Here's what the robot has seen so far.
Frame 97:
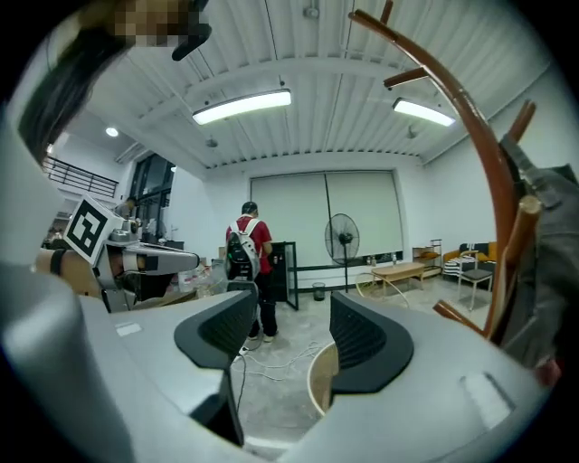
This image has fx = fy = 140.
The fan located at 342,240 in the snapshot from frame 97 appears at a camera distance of 2.06 metres.
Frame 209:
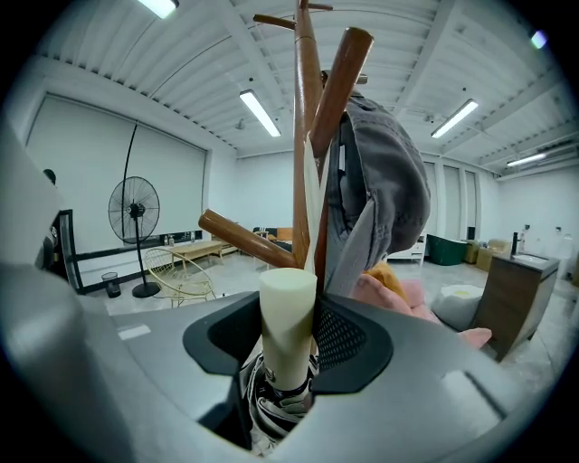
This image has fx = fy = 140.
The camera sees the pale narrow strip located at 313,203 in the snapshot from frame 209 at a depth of 0.10 metres.
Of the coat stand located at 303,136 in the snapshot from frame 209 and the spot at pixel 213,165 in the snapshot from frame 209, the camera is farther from the spot at pixel 213,165 in the snapshot from frame 209.
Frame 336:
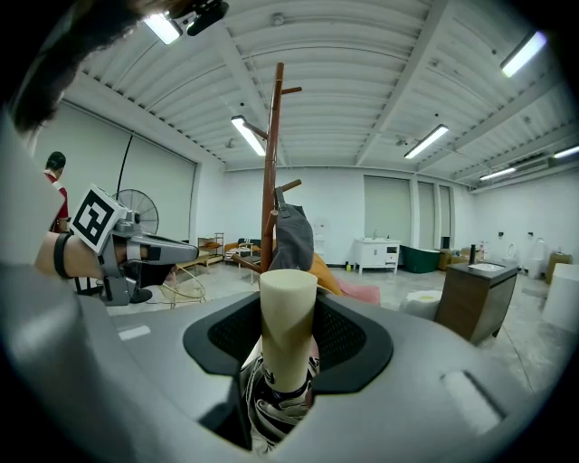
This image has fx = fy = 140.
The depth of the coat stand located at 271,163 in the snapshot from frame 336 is 0.35 metres.
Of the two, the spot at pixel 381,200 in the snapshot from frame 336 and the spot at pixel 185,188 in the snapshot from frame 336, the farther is the spot at pixel 381,200 in the snapshot from frame 336.
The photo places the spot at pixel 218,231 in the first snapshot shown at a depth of 2.78 metres.
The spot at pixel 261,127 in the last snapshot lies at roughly 2.11 metres from the camera.
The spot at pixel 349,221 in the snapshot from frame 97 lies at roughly 1.94 metres from the camera.
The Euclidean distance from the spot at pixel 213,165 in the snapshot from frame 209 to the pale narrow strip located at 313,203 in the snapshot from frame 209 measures 3.56 metres.
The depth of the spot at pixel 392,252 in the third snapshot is 2.73 metres.
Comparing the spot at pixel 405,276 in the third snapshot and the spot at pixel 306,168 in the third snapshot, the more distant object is the spot at pixel 306,168 in the third snapshot.
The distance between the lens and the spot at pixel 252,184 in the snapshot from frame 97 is 3.01 metres.
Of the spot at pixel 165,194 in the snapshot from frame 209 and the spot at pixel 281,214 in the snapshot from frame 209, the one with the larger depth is the spot at pixel 281,214 in the snapshot from frame 209.
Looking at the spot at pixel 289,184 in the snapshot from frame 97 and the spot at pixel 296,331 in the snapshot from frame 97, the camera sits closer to the spot at pixel 296,331 in the snapshot from frame 97.
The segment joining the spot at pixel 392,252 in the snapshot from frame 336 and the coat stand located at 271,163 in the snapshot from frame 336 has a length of 3.50 metres.
